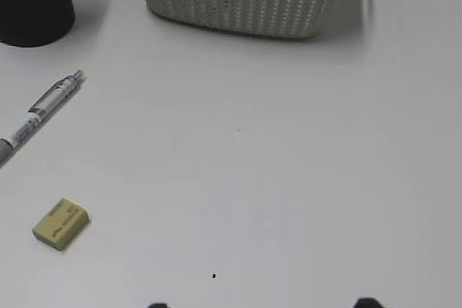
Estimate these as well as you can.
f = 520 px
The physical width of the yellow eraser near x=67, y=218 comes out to 23 mm.
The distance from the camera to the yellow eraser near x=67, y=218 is 355 mm.
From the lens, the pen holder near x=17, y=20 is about 428 mm away.
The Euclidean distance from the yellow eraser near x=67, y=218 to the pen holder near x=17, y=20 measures 191 mm.
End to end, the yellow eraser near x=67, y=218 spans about 32 mm.
